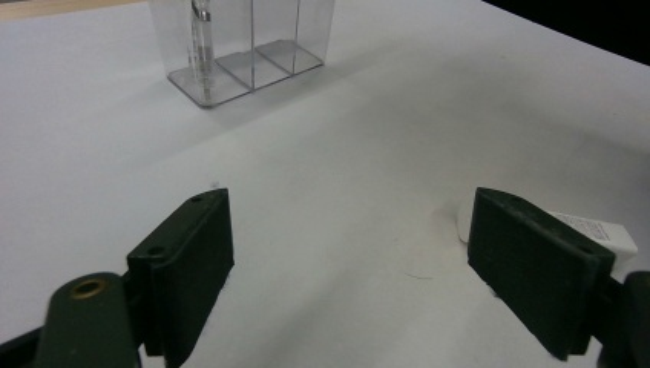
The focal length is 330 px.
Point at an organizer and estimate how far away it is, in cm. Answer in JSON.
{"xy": [238, 45], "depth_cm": 22.4}
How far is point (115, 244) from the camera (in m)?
0.160
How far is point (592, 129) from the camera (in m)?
0.294
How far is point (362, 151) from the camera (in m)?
0.232
